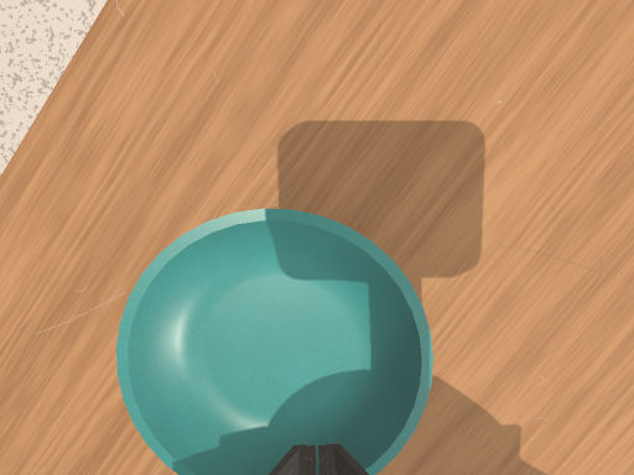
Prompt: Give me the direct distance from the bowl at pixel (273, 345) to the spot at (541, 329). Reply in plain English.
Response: Going straight from the bowl at pixel (273, 345) to the spot at (541, 329) covers 8.0 centimetres.

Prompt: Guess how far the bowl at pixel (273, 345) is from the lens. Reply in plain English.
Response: Seen from the camera, the bowl at pixel (273, 345) lies at a depth of 12.0 centimetres.

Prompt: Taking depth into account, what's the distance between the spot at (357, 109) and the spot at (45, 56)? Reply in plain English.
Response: The real-world distance between the spot at (357, 109) and the spot at (45, 56) is approximately 8.7 centimetres.

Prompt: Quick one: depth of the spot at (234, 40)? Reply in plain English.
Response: The image puts the spot at (234, 40) at a depth of 11.1 centimetres.

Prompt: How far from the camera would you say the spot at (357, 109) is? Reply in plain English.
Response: From where the picture was taken, the spot at (357, 109) is about 11.4 centimetres away.

